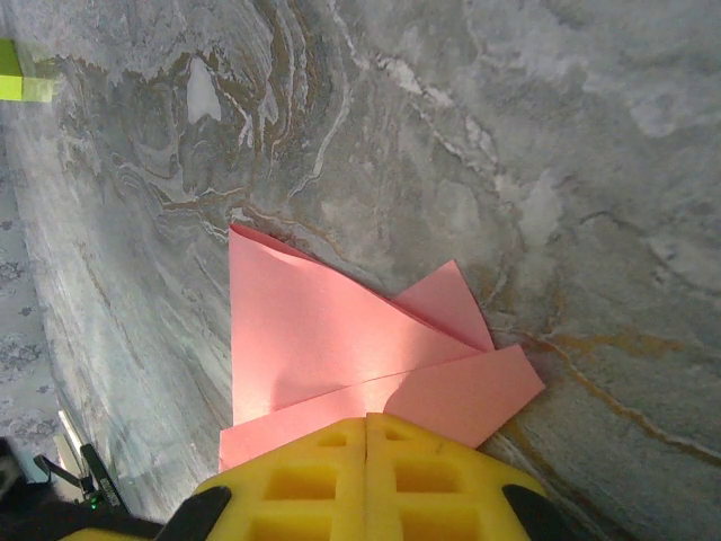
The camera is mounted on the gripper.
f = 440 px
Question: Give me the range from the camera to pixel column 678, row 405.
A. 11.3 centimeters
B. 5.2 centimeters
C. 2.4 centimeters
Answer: B.

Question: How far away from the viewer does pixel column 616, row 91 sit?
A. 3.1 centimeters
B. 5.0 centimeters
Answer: B.

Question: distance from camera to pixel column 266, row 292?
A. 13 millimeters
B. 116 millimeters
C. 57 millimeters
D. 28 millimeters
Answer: B.

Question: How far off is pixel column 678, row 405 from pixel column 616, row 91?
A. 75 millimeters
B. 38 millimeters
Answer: B.

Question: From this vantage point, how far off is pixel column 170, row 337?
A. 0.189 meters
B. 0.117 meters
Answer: A.

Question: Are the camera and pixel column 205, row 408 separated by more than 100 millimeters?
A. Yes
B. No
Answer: A.

